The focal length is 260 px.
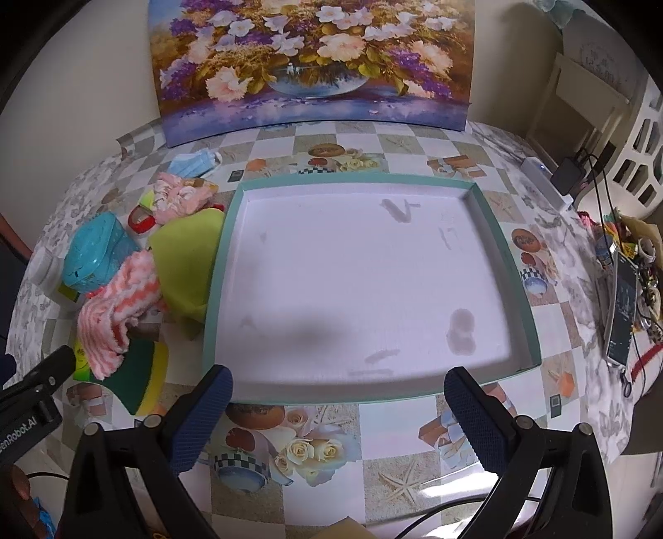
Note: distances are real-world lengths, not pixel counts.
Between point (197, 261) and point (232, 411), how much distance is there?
0.141m

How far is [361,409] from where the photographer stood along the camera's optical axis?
0.630ft

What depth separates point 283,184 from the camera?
272 mm

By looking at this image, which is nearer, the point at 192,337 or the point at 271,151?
the point at 192,337

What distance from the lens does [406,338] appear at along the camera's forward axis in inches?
8.44

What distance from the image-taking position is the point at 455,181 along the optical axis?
27.3cm

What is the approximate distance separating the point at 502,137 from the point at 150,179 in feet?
2.341

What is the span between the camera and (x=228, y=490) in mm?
156

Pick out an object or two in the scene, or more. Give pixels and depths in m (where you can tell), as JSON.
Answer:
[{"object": "flower painting", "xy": [315, 62]}, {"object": "phone", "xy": [622, 311]}, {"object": "bench", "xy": [373, 477], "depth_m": 0.166}, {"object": "white power strip", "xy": [543, 178]}, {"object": "shallow tray", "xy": [380, 283], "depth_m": 0.237}]

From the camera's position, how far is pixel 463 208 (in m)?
0.284

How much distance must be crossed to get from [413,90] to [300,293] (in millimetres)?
408

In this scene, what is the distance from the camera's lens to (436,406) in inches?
7.50

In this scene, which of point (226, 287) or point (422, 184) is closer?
point (226, 287)

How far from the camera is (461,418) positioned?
8.2cm

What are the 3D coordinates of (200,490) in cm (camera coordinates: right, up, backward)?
(-12.2, -17.9, -15.2)

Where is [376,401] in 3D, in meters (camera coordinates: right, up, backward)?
(0.030, -0.080, -0.172)

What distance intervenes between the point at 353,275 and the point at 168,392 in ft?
0.707

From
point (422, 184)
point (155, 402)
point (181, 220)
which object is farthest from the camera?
point (422, 184)
